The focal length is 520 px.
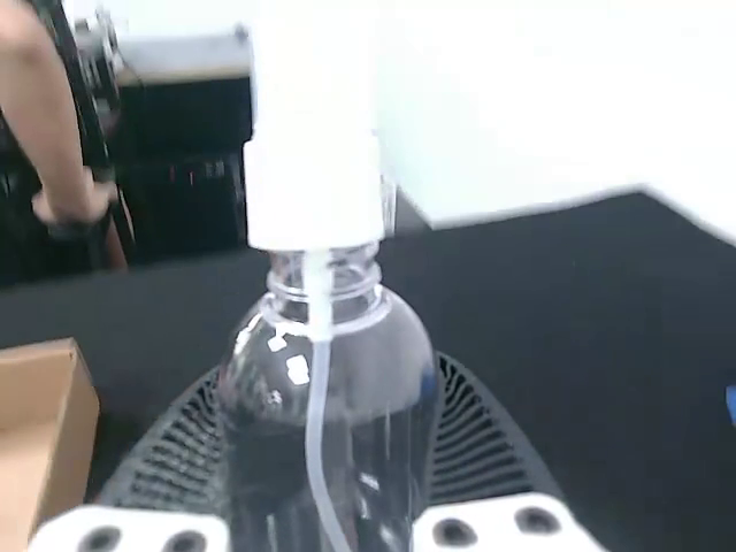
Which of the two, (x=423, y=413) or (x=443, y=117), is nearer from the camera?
(x=423, y=413)

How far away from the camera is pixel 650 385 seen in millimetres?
319

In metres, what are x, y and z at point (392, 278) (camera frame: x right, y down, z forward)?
(0.026, 0.007, 0.425)

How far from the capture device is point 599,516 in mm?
251

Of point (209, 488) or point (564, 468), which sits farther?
point (564, 468)

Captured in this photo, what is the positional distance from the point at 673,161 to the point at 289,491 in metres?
0.600

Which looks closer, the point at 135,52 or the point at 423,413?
the point at 423,413

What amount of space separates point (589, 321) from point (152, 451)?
0.344 m

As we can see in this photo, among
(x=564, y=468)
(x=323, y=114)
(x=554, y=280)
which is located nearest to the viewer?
(x=323, y=114)

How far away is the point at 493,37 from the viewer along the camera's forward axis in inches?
33.25

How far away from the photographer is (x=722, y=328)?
0.363 metres

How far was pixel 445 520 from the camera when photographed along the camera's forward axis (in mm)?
76

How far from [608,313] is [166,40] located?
1.738m

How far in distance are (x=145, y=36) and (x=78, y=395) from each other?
170.2 cm

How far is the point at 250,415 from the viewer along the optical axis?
0.094 m

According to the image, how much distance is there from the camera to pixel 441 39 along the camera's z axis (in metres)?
1.021

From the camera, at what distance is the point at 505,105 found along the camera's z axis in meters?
0.849

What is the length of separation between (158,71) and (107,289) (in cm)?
129.4

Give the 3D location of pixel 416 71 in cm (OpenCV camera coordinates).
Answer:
(12.3, -43.8, 115.3)

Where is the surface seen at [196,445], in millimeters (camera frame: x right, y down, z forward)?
(-30, 32, 96)

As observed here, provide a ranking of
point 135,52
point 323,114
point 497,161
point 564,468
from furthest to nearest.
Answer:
1. point 135,52
2. point 497,161
3. point 564,468
4. point 323,114

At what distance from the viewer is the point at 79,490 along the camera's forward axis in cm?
26.5

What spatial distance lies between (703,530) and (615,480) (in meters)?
0.042
